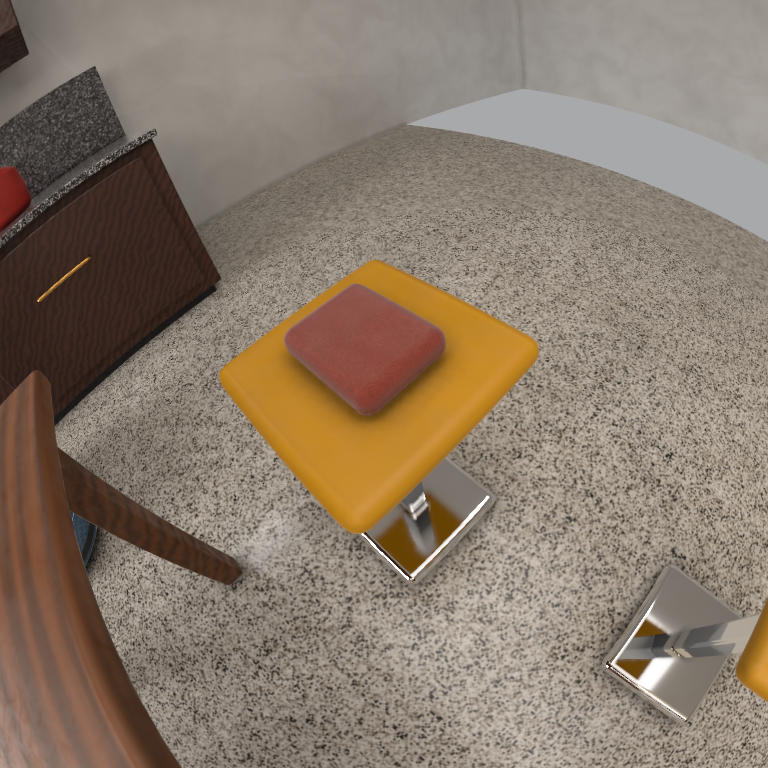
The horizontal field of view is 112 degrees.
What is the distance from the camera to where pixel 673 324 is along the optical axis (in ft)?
4.254

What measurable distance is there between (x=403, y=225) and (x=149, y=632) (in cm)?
214.8

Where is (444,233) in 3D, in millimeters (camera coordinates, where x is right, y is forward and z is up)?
(309, 1898, 768)

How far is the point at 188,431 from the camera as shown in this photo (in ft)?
4.580

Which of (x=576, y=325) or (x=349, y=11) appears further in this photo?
(x=349, y=11)

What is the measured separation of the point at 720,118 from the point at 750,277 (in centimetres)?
299.8

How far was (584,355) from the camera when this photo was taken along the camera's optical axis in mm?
1290

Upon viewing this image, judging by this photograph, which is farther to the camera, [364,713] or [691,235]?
[691,235]

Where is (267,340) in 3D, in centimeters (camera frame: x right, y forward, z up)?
(-19.4, 63.4, 7.2)

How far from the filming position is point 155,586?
40.25 inches

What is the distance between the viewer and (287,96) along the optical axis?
7.948ft

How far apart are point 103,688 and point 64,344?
1.823 meters

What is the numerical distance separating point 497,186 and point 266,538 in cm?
226.1

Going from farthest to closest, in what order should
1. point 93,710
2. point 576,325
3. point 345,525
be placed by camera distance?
point 576,325 → point 345,525 → point 93,710

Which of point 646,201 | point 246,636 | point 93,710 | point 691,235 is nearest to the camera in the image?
point 93,710

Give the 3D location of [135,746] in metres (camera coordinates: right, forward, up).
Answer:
(-0.196, 0.170, -0.286)

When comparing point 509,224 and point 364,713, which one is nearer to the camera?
point 364,713

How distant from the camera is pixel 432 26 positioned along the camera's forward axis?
8.969ft

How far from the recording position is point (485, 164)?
7.892 feet

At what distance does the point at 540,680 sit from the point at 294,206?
2762 millimetres

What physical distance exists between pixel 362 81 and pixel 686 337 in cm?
318.6

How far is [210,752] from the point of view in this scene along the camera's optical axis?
0.679 m

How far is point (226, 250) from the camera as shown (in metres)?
2.238
